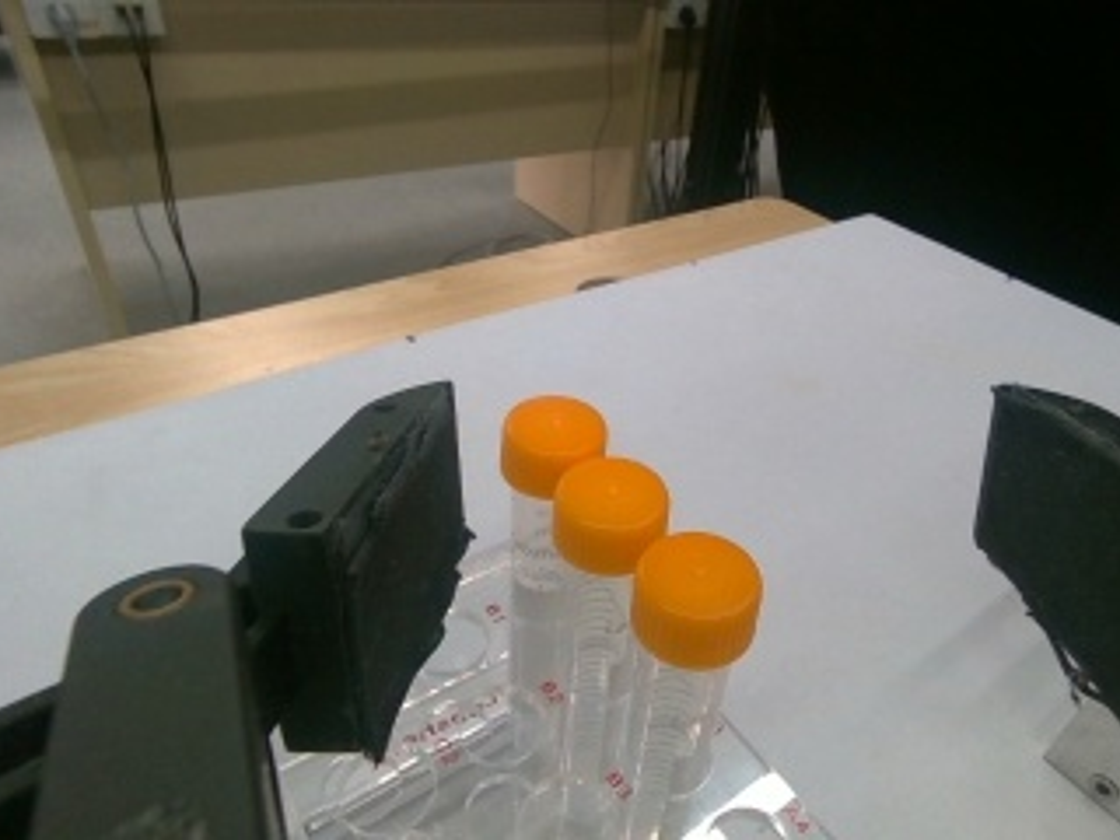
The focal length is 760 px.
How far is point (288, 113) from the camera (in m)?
1.371
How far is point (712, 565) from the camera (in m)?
0.124
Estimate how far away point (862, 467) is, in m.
0.348
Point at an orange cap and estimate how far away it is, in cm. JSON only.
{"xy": [698, 579], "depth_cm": 12.2}
